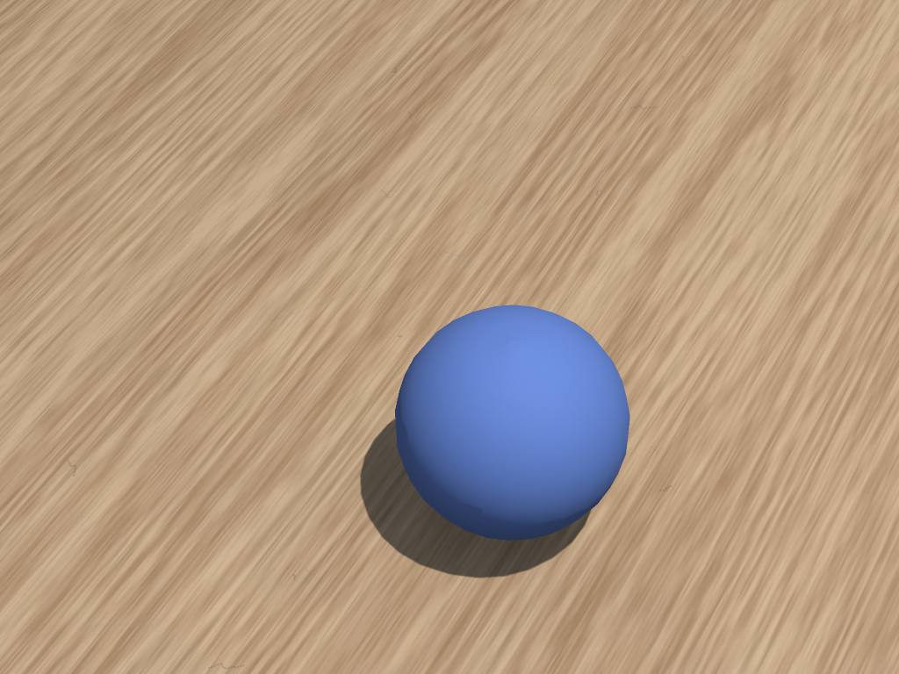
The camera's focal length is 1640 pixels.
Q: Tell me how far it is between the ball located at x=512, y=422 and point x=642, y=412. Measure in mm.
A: 63
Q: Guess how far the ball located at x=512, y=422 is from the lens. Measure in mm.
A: 306
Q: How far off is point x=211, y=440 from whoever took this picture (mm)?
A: 356
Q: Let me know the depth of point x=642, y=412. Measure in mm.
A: 361
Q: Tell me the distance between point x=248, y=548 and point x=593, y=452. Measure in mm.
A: 77
